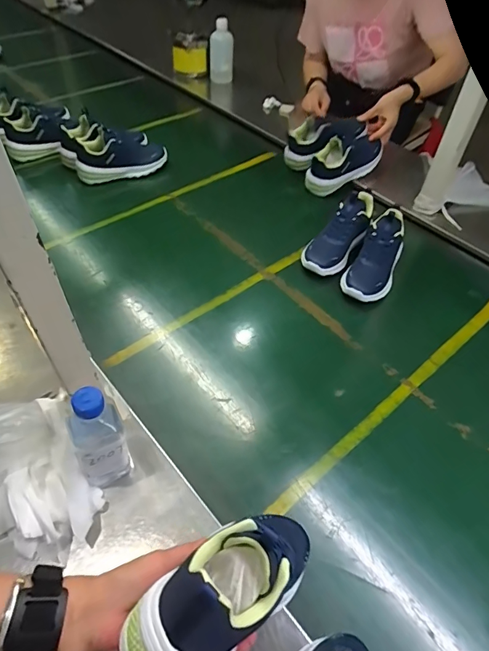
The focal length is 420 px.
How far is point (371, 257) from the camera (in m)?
0.772
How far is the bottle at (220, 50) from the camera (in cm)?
135.5
